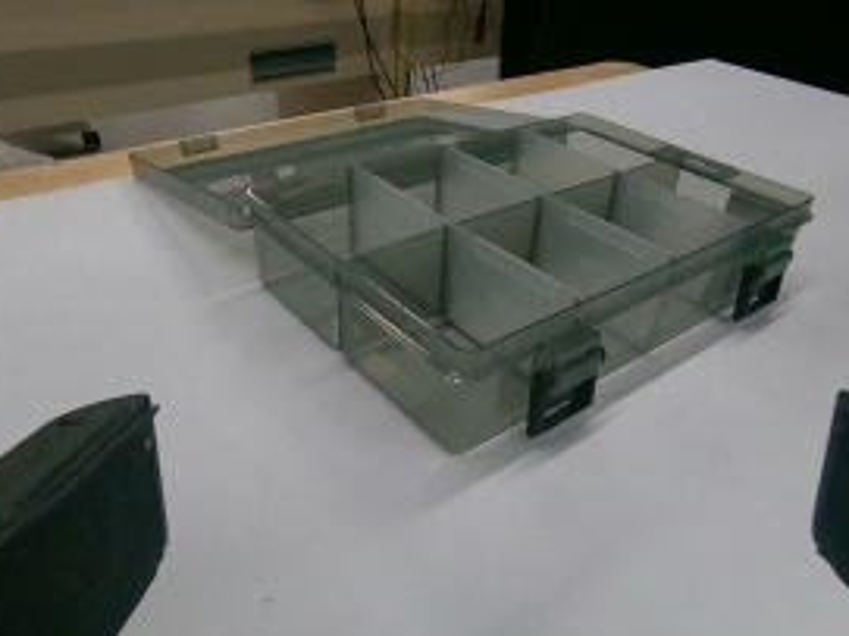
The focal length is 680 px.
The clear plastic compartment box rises 42 millimeters from the table.
